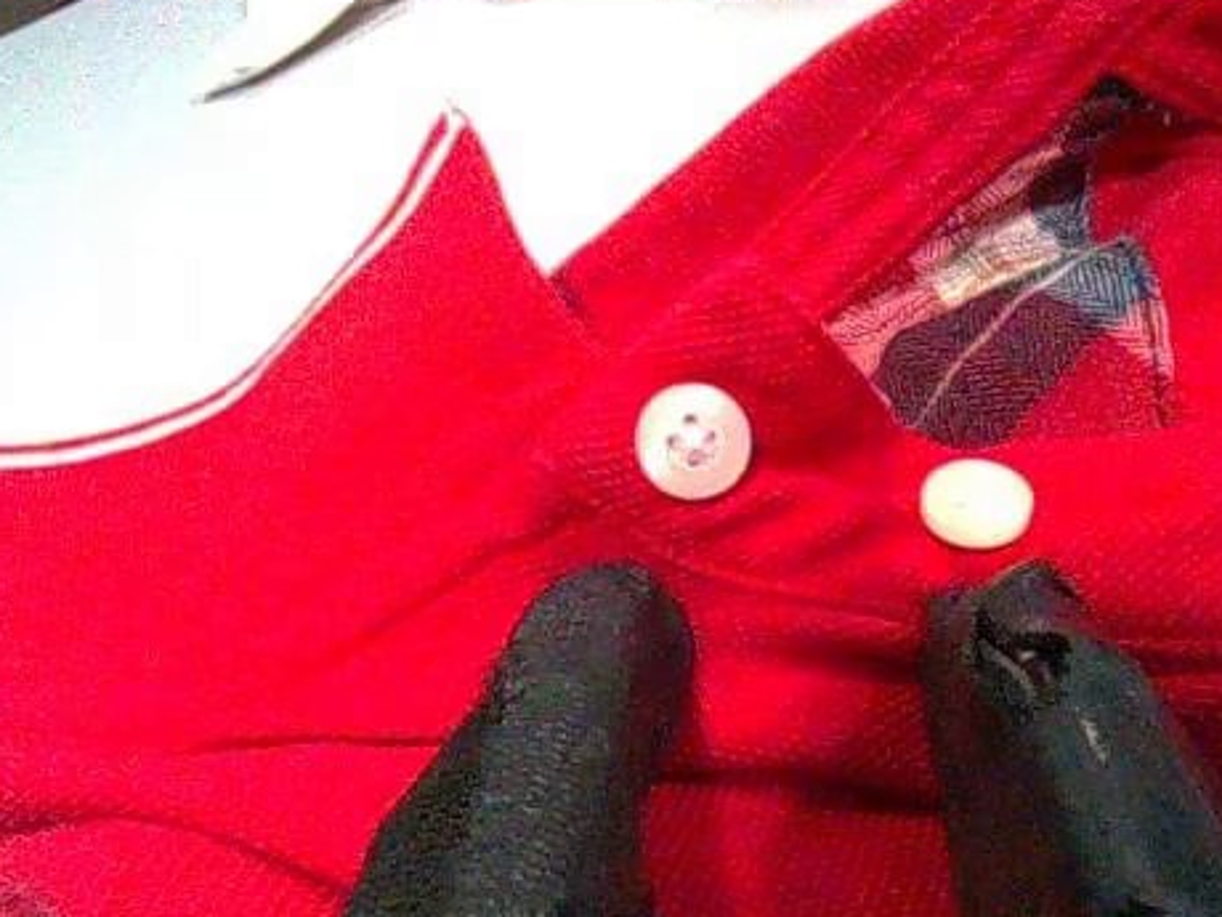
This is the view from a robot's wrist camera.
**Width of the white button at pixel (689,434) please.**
The true width of the white button at pixel (689,434) is 0.011 meters.

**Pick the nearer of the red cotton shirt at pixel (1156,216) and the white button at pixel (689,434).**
Weighing the red cotton shirt at pixel (1156,216) against the white button at pixel (689,434) for camera distance, the nearer is the white button.

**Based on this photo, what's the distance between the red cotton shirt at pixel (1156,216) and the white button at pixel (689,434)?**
The direct distance between the red cotton shirt at pixel (1156,216) and the white button at pixel (689,434) works out to 0.068 meters.

